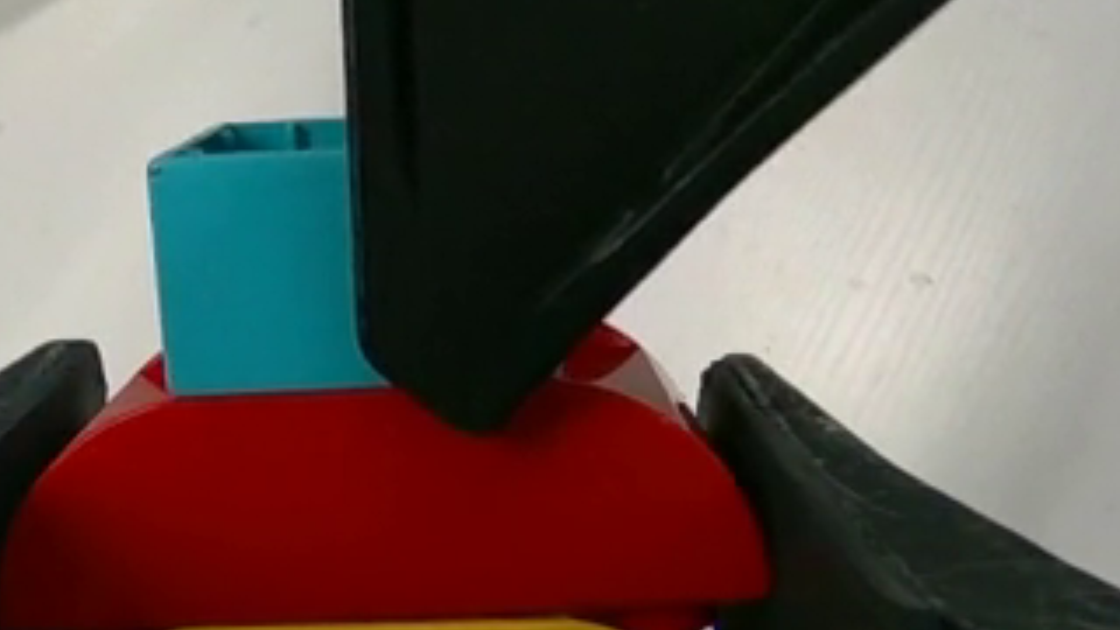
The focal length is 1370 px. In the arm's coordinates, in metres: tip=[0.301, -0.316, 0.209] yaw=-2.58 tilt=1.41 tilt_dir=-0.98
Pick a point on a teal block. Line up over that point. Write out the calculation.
Teal block: at (257, 197)
Where the gripper would land: (390, 384)
Gap right in the picture ~ -0.001 m
Gap up in the picture ~ -0.005 m (measured parallel to the ground, though from here the point appears above the landing spot)
Picture right, in the arm's axes = (cos(yaw), sin(yaw)) = (cos(-2.58), sin(-2.58)) = (-0.846, -0.533)
Picture up, in the arm's axes = (-sin(yaw), cos(yaw)) = (0.533, -0.846)
Move = gap right * picture right + gap up * picture up = -0.001 * (-0.846, -0.533) + (-0.005) * (0.533, -0.846) = (-0.002, 0.005) m
Target = tip + move = (0.301, -0.316) + (-0.002, 0.005) = (0.299, -0.311) m
Length of the move = sqrt((-0.002)**2 + 0.005**2) = 0.005 m
Lined up to begin with (within 0.02 m)? 0.005 < 0.02, so yes
